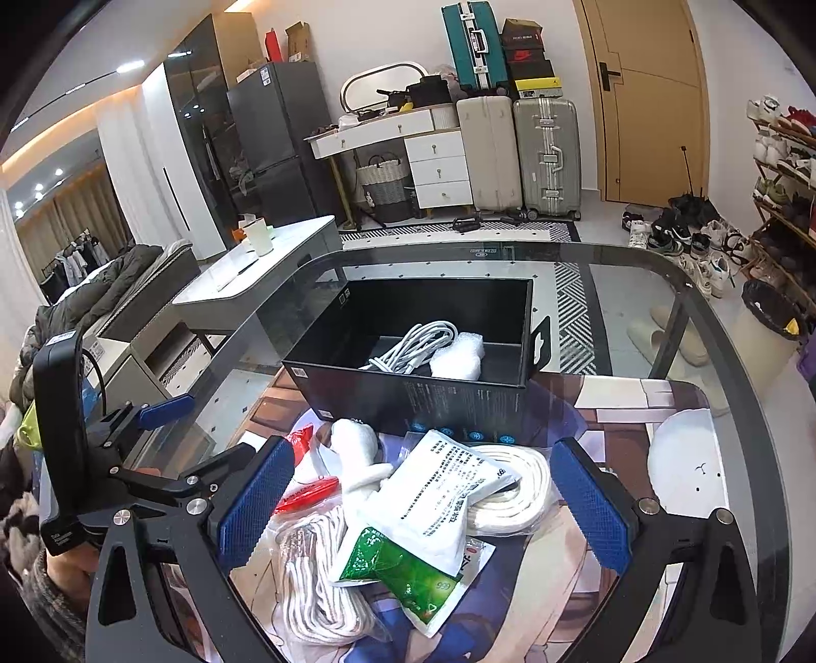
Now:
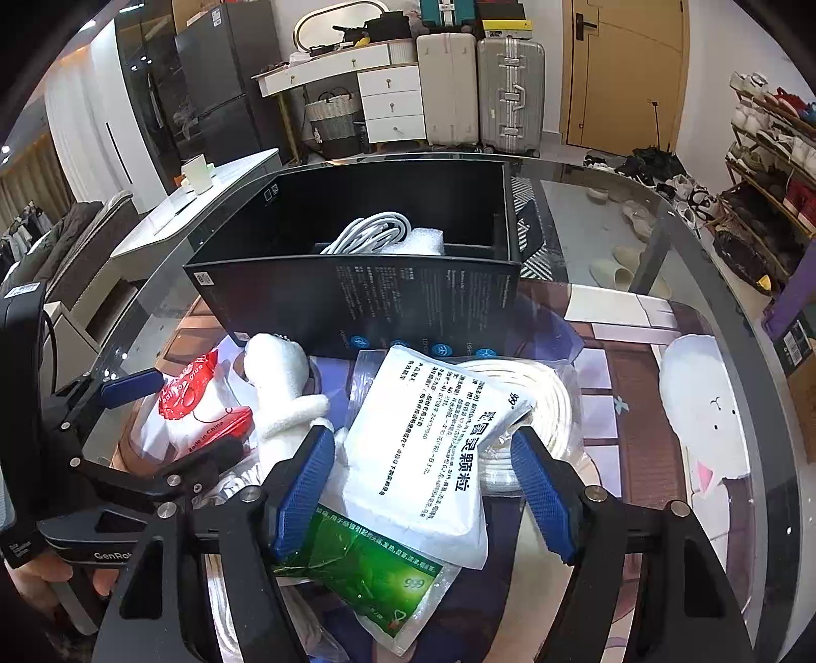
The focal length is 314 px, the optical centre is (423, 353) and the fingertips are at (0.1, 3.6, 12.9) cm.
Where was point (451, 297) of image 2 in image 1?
[481, 404]
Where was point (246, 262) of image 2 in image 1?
[335, 368]
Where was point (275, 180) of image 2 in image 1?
[347, 285]
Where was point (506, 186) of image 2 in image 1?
[530, 301]
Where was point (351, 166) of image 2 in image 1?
[408, 280]
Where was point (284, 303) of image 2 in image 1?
[364, 398]
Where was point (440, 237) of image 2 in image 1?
[480, 341]
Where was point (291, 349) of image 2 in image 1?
[365, 431]
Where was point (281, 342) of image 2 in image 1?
[358, 426]
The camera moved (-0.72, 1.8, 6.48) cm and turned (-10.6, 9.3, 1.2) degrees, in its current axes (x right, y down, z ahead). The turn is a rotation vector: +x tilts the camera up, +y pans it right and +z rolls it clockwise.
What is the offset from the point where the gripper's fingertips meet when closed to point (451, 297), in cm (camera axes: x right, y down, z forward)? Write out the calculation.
In image 1: (481, 404)
Lens distortion: too large to triangulate
Estimated depth ≈ 12.3 cm
Right of the camera = (x - centre x) × depth / focal length = (451 - 423) × 12.3 / 314 = 1.1 cm
Down from the camera = (y - centre y) × depth / focal length = (297 - 353) × 12.3 / 314 = -2.2 cm
Offset = (right, down, depth) - fingertips = (1.1, -2.2, 12.3) - (0.1, 3.6, 12.9) = (1.0, -5.8, -0.6) cm
Between the fingers? no
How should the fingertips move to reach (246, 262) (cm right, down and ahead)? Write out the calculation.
In image 1: (335, 368)
Lens distortion: too large to triangulate
Estimated depth ≈ 12.4 cm
Right of the camera ≈ -8.2 cm
Down from the camera ≈ -4.2 cm
Offset = (right, down, depth) - fingertips = (-8.2, -4.2, 12.4) - (0.1, 3.6, 12.9) = (-8.3, -7.8, -0.5) cm
Between the fingers? no
